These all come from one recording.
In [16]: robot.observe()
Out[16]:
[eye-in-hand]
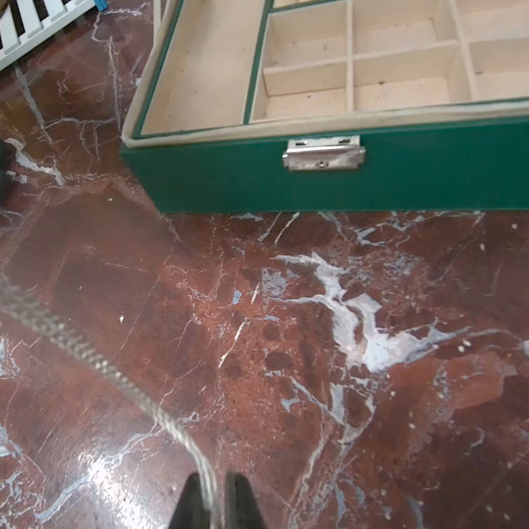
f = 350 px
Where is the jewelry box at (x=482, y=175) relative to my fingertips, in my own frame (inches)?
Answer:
4.9 inches to the right, 2.3 inches up and 4.3 inches forward
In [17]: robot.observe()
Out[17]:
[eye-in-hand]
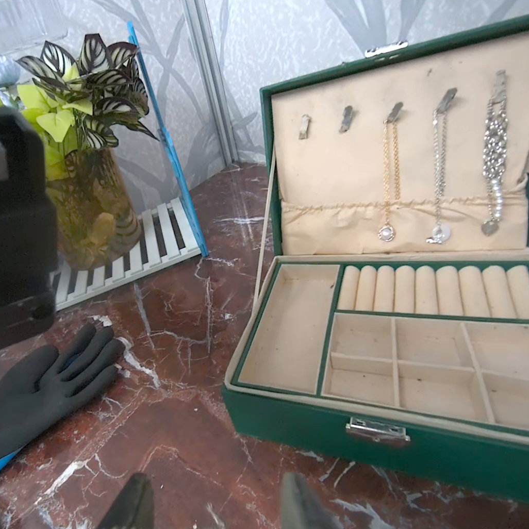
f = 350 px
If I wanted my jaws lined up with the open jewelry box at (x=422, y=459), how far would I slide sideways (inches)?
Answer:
5.4 inches to the right
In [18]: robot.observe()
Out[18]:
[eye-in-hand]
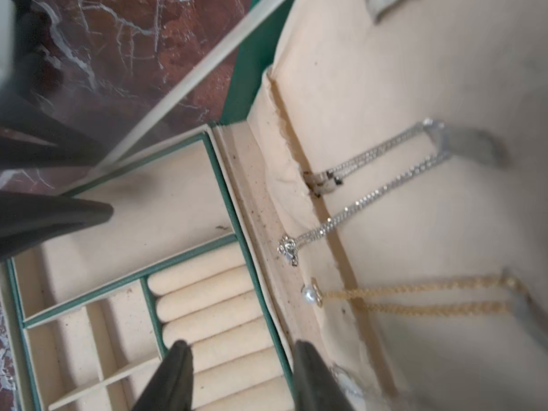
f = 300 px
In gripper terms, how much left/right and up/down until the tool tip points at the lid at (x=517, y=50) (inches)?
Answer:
2.2 inches to the right and 3.3 inches up
